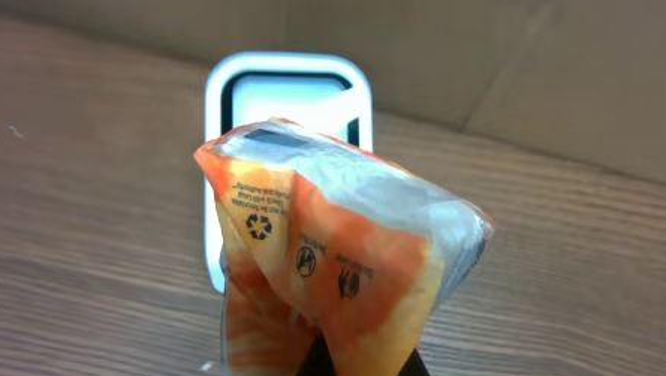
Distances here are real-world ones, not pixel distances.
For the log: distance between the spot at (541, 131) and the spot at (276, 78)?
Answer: Around 7.9 inches.
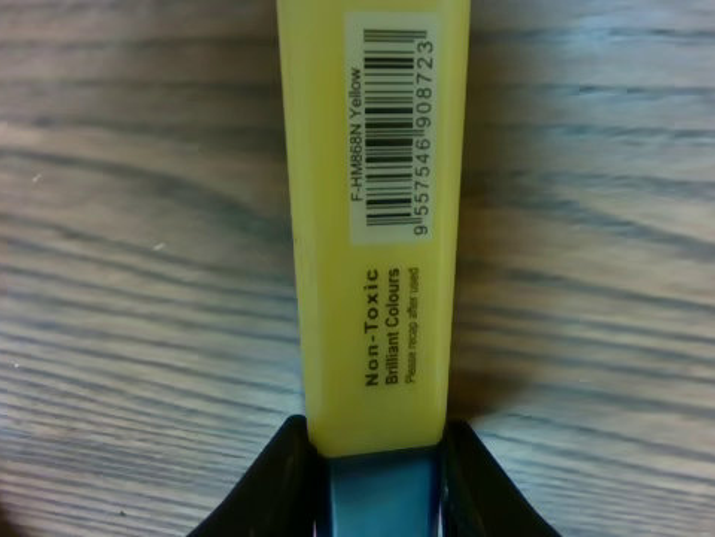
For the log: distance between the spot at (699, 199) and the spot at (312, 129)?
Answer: Around 2.5 inches.
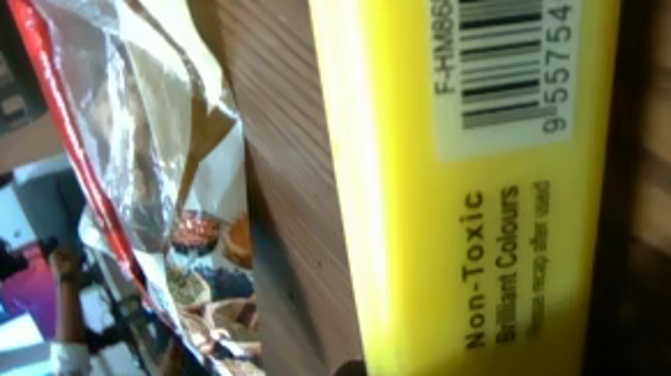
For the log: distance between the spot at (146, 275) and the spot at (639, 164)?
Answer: Around 7.6 inches.
